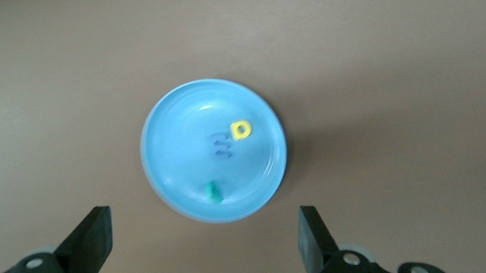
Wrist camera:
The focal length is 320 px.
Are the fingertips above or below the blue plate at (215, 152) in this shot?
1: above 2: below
2: below
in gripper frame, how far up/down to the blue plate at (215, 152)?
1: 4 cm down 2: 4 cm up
1: 4 cm down
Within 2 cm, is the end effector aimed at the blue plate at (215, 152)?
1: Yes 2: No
2: No
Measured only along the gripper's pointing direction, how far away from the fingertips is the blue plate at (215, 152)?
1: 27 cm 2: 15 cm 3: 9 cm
1: 27 cm
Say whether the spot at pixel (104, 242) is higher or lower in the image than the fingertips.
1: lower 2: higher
1: lower
